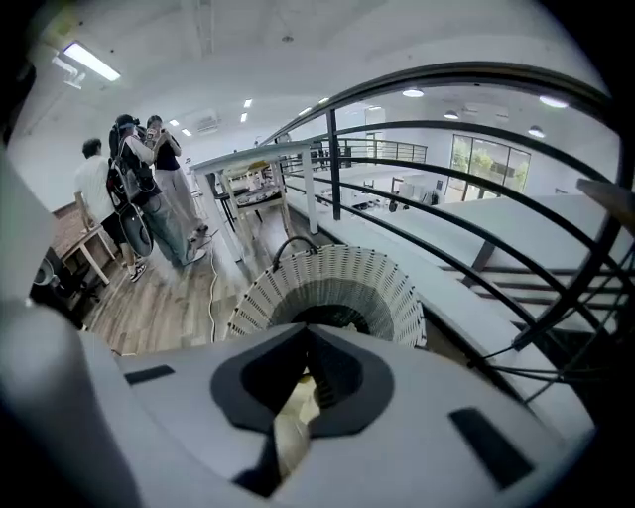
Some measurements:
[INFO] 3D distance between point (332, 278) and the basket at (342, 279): 35 millimeters
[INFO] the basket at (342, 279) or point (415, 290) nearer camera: point (415, 290)
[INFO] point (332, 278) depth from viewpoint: 499 millimeters
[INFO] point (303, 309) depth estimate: 531 millimeters
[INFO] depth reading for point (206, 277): 1033 millimeters
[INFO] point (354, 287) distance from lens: 501 millimeters
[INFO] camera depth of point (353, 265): 471 millimeters
